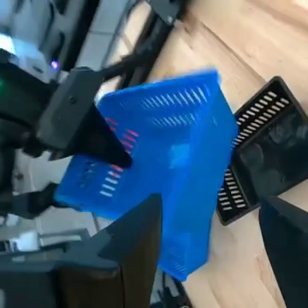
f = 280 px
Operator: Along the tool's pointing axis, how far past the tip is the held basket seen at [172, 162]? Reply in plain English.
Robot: Close to 18.5 centimeters.
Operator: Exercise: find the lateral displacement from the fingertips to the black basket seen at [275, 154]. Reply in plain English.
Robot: That's 10.1 centimeters right.
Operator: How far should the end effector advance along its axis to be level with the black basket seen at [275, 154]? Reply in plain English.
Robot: 23.8 centimeters more.
